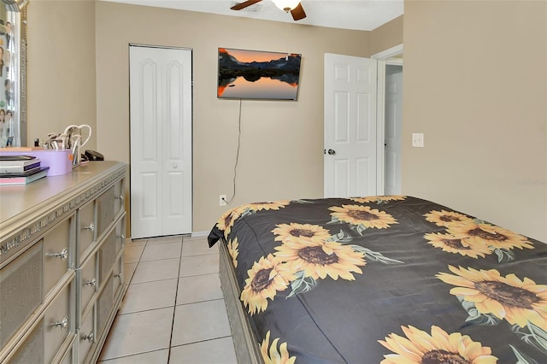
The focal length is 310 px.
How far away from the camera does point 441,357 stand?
61 cm

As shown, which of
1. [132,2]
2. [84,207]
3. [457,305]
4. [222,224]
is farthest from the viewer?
[132,2]

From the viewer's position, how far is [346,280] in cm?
92

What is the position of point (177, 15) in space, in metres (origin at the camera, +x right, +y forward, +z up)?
(-1.00, 3.25, 1.73)

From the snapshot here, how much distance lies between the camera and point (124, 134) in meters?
3.22

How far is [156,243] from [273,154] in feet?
5.26

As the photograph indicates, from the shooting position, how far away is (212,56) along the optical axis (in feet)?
11.1

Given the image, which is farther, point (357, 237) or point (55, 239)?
point (357, 237)

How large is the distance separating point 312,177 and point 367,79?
4.50ft

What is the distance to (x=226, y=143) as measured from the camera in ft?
11.5

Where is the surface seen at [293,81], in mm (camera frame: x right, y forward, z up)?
(231, 3588, 1154)

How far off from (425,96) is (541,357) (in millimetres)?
2243

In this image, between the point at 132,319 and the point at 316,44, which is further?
the point at 316,44

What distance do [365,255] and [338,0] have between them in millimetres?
2866

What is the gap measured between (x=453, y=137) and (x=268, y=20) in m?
2.37

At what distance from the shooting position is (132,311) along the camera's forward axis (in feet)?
6.55

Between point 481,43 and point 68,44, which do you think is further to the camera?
point 68,44

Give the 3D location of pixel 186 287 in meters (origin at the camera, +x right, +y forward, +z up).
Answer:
(-0.65, 2.32, -0.79)

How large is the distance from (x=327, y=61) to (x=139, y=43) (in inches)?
80.0

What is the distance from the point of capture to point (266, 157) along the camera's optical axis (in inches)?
144

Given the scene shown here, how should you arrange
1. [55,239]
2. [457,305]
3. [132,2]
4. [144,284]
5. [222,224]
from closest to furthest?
[457,305]
[55,239]
[222,224]
[144,284]
[132,2]

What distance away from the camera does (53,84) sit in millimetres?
2119

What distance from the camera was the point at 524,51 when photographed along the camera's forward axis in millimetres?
1770
